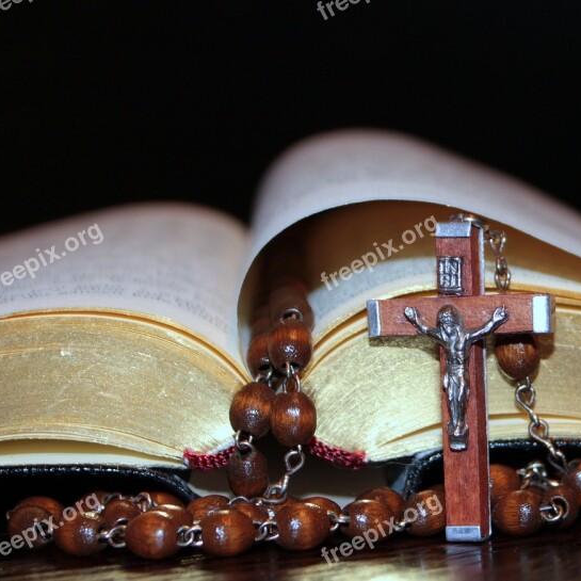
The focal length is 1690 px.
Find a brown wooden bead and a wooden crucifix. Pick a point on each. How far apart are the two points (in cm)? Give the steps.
Brown wooden bead: pixel (302, 526), depth ≈ 26.3 cm
Wooden crucifix: pixel (463, 362), depth ≈ 26.8 cm
Difference across the image ≈ 3.6 cm
Depth difference = 26.8 - 26.3 = 0.5 cm
Total distance = sqrt(difference across the image^2 + depth difference^2) = sqrt(3.6^2 + 0.5^2) = 3.6 cm
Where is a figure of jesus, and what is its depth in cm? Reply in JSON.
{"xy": [455, 360], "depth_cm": 26.8}
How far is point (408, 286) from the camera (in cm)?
28.0
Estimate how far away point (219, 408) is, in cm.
27.7
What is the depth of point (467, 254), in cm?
27.1
